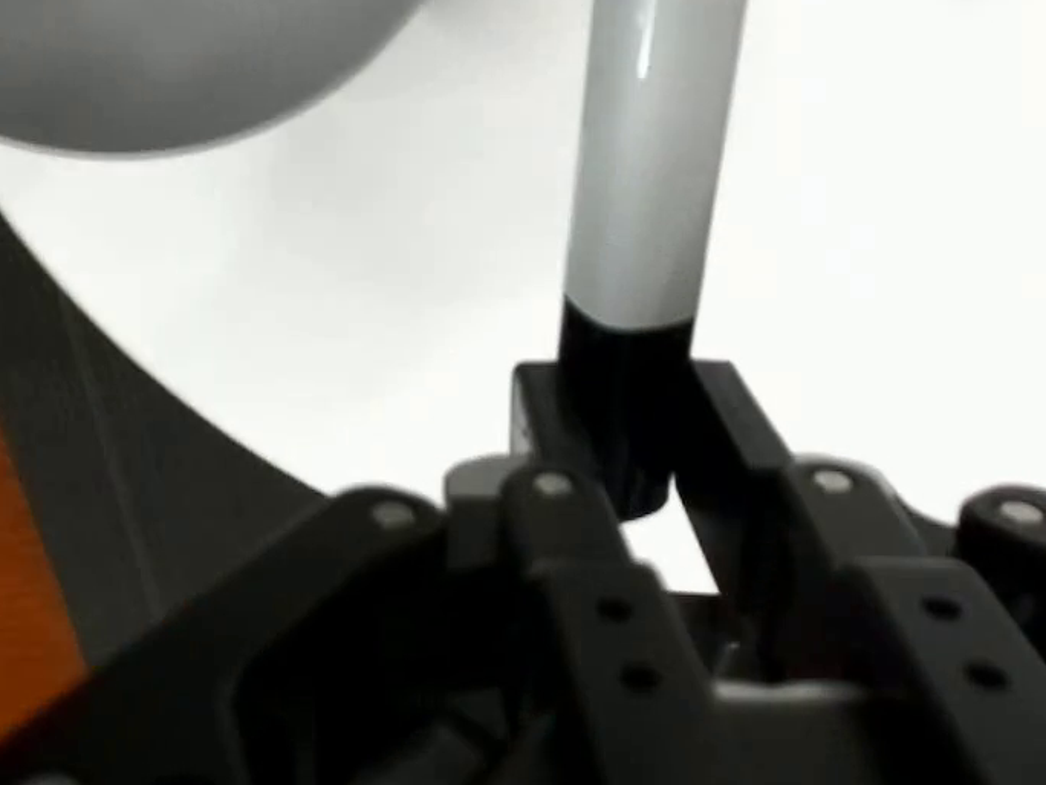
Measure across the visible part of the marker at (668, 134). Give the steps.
True size ≈ 1.9 cm
Endpoints: (582, 122), (723, 142)
Apparent size = √((723 - 582)² + (142 - 122)²) = 142 px
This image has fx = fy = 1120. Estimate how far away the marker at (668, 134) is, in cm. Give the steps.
Depth = focal length · true size / apparent size = 1120 · 1.9 / 142 = 15.0 cm
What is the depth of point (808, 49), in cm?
34.0
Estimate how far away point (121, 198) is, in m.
0.36
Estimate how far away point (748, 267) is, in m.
0.38
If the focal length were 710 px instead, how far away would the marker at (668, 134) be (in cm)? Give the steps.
Depth = focal length · true size / apparent size = 710 · 1.9 / 142 = 9.5 cm
